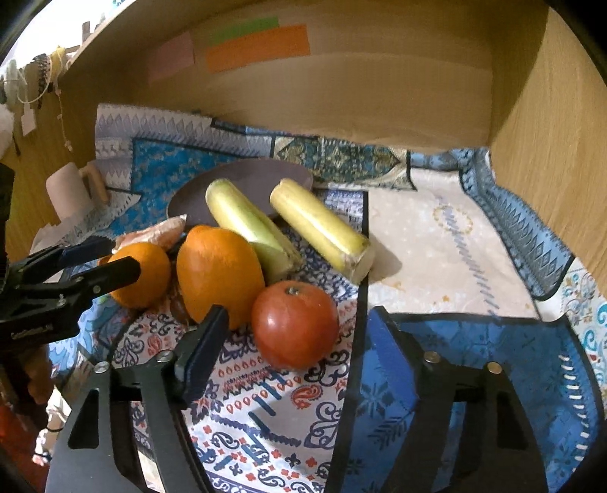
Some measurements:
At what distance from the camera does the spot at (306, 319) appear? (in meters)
0.107
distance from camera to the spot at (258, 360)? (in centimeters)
12.8
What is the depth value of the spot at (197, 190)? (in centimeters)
31.7
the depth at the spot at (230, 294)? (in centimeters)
12.0
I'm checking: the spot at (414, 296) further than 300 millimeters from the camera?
no
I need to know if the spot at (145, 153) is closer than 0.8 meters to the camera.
yes
